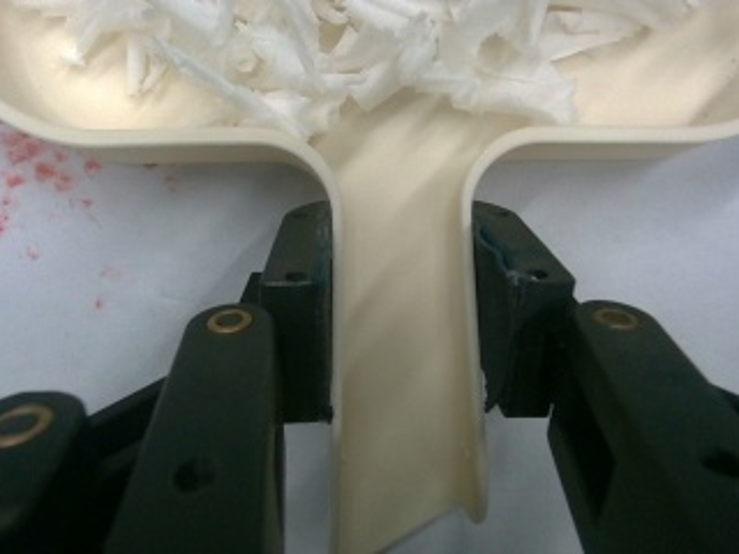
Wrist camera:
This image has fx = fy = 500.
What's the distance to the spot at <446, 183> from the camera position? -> approx. 10.0 cm
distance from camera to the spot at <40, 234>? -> approx. 10.9 cm
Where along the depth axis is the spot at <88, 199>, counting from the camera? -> approx. 11.0 cm
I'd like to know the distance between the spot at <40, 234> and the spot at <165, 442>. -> approx. 8.6 cm
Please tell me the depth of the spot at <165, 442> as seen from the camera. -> approx. 4.6 cm
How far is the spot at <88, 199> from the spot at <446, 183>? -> approx. 7.8 cm
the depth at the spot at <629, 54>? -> approx. 10.3 cm
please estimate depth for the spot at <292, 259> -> approx. 7.3 cm
